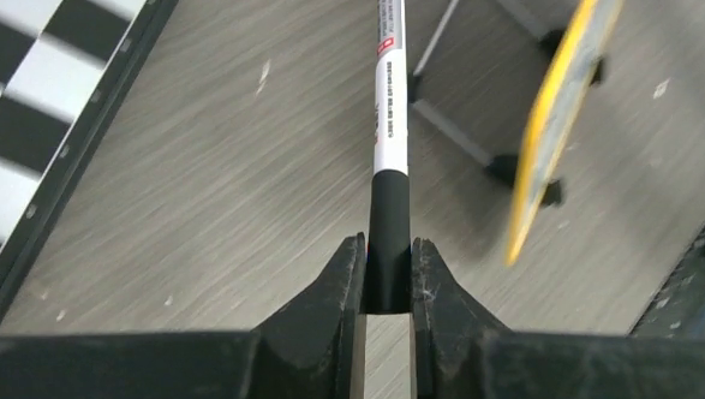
Identify the one closer to the camera: the point at (127, 52) or the point at (398, 73). Answer: point at (398, 73)
Let me know the depth of the point at (524, 326). Give it in cm. Number only. Answer: 43.2
Range to the point at (70, 219) (cm)? Number only. Answer: 30.9
distance the point at (316, 70) and the point at (70, 219)
Give it in cm. Number only. Answer: 18.7
How far away from the viewer does the point at (269, 334) sit (cm)? Number only. Answer: 8.2
